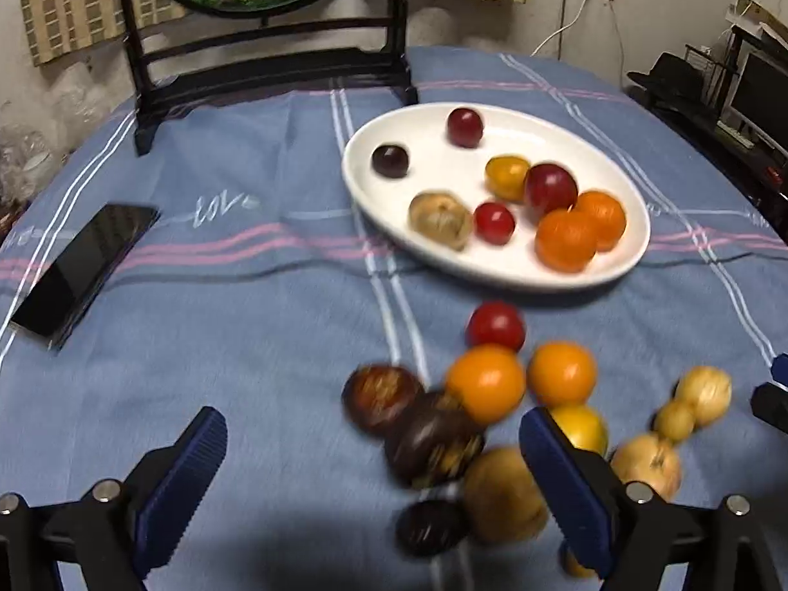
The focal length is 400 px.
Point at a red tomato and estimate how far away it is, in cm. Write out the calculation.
Location: (494, 323)
Edge pixels: (468, 321), (525, 328)
Size in pixels = √((525 − 468)² + (328 − 321)²) = 57 px
Actual size ≈ 3.1 cm
Distance from the camera = focal length × actual size / size in pixels = 400 × 3.1 / 57 = 21.8 cm
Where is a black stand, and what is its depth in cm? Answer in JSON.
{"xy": [387, 64], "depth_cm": 46.1}
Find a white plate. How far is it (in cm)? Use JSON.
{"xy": [441, 166], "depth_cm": 33.5}
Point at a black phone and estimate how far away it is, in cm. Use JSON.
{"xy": [65, 291], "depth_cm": 23.6}
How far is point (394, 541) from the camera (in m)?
0.152
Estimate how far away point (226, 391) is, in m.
0.199
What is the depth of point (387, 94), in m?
0.476
